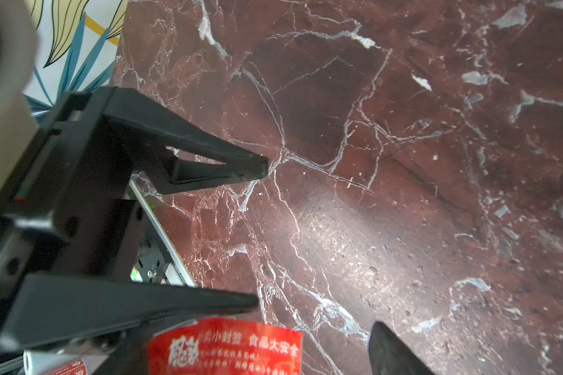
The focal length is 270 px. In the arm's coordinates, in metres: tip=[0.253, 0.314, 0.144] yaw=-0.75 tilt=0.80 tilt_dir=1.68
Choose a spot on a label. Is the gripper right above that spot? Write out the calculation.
Label: at (224, 357)
Spot straight below the gripper: (283, 321)
Error right in the image ~ -0.013 m
Error up in the image ~ -0.009 m
Image right, in the arm's axes = (cos(yaw), sin(yaw)) = (cos(-0.75), sin(-0.75)) = (0.732, -0.682)
Image up, in the arm's axes = (-sin(yaw), cos(yaw)) = (0.682, 0.732)
Move = error right * image right + error up * image up = -0.013 * (0.732, -0.682) + (-0.009) * (0.682, 0.732) = (-0.016, 0.002) m
Goal = tip + move = (0.253, 0.314) + (-0.016, 0.002) = (0.237, 0.316) m
Distance to move = sqrt((-0.016)**2 + 0.002**2) = 0.016 m
Lined up (within 0.02 m)? 0.016 < 0.02, so yes
